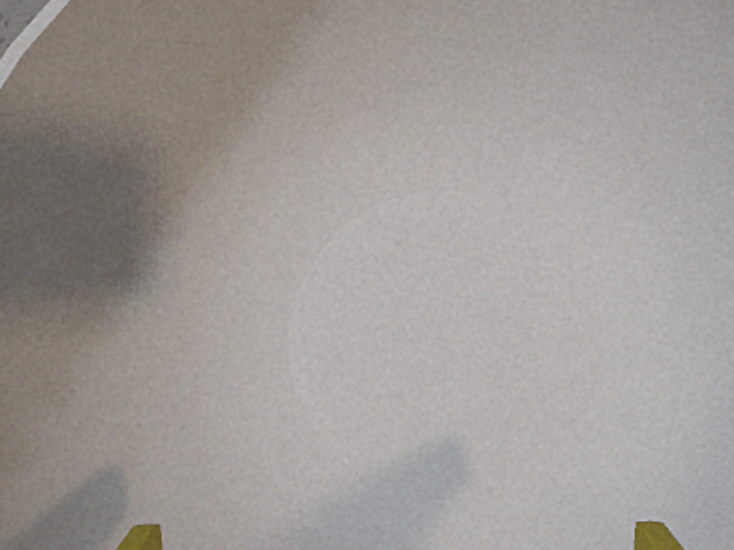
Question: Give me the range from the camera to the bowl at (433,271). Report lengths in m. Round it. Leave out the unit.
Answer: 0.16

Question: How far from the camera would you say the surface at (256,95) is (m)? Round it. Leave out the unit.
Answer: 0.16

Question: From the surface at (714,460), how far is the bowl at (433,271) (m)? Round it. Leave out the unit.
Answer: 0.07

